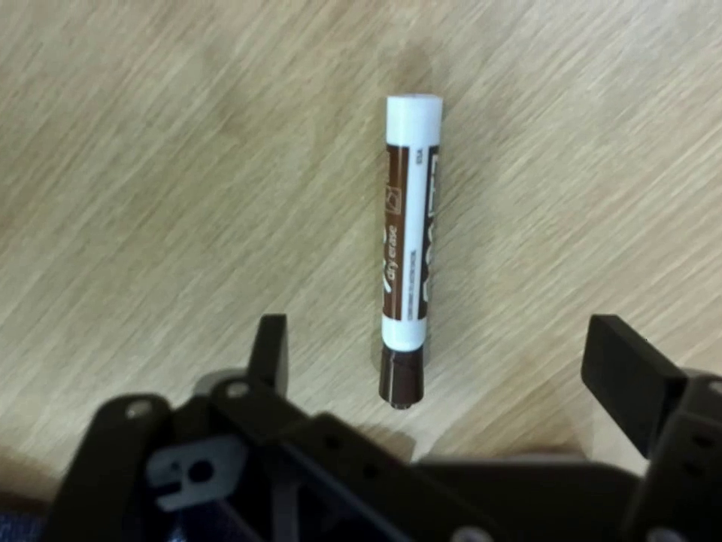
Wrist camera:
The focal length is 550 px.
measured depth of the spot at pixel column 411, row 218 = 0.190 m.
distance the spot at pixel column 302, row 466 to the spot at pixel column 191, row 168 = 0.141 m.
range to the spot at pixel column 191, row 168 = 0.199 m.
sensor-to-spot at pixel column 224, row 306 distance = 0.220 m.
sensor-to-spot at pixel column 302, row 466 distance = 0.087 m.
